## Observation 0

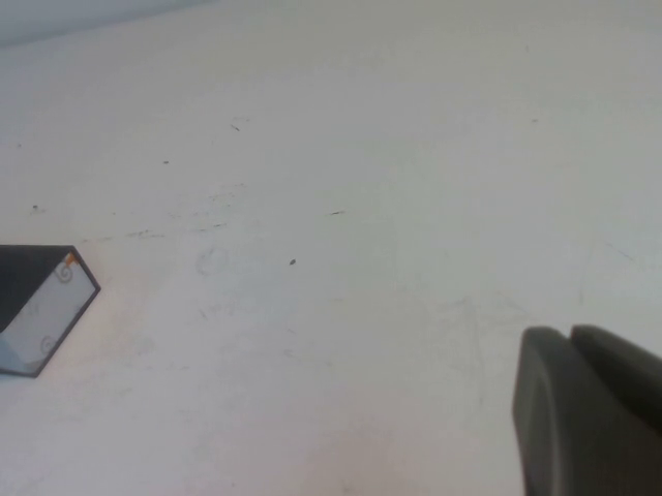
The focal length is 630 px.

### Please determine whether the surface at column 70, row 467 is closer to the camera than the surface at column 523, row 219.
Yes

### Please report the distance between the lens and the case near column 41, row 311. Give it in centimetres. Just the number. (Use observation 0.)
34.4

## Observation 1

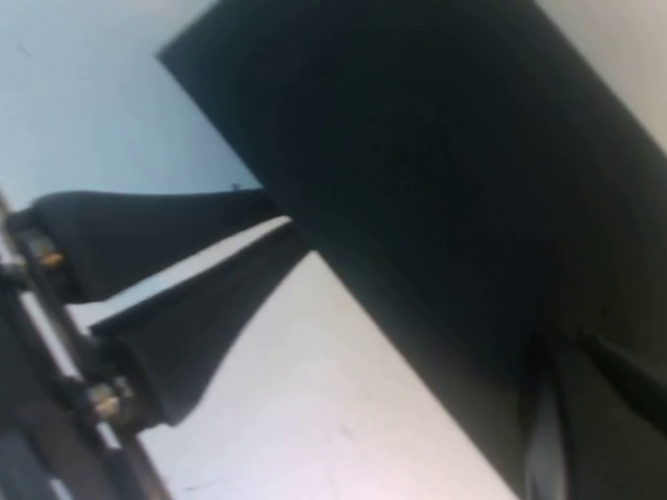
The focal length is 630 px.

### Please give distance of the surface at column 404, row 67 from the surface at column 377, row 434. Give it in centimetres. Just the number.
12.3

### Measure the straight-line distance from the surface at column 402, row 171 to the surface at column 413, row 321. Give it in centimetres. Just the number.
3.9

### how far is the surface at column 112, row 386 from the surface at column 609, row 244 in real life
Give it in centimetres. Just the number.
11.6

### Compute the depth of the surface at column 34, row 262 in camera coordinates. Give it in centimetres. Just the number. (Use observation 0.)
35.8

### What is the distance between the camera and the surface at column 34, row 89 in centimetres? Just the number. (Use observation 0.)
65.3

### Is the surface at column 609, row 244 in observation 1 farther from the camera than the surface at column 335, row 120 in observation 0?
No

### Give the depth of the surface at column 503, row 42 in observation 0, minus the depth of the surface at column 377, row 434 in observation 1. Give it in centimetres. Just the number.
29.3

